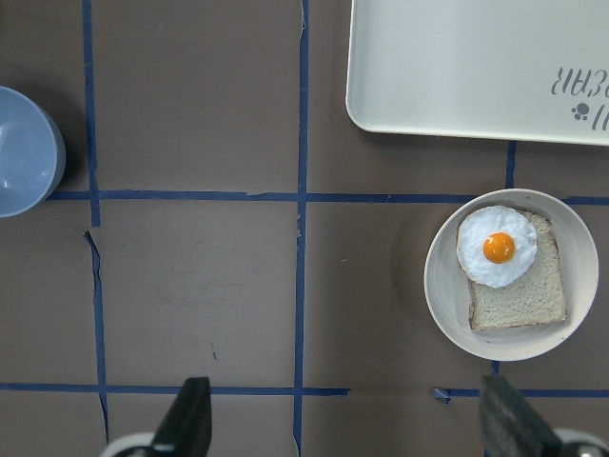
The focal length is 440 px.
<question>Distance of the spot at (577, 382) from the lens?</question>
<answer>around 54.7 cm</answer>
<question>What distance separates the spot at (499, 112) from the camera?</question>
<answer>around 50.2 cm</answer>
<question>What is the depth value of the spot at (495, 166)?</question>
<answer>around 51.2 cm</answer>
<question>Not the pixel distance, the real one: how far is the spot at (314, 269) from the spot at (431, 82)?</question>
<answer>around 25.3 cm</answer>
